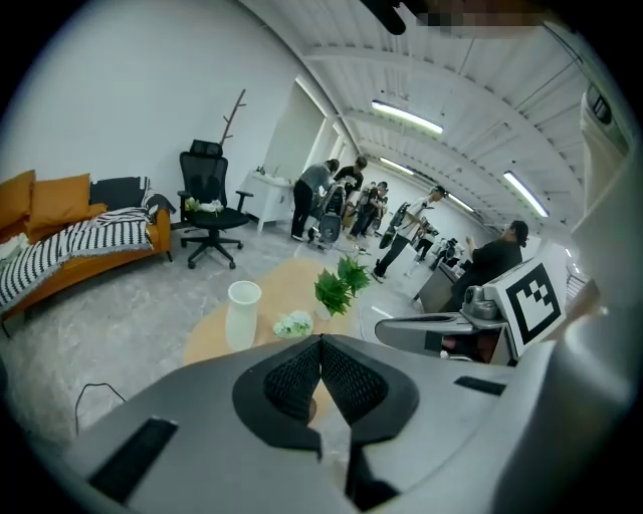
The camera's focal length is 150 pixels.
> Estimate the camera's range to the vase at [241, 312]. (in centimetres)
32.9
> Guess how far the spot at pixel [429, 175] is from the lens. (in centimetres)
378.5
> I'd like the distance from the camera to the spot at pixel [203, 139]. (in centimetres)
115.9
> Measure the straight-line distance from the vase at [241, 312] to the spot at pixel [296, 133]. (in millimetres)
3264
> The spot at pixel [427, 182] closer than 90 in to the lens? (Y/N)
N
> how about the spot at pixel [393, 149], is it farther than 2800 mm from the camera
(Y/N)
Y
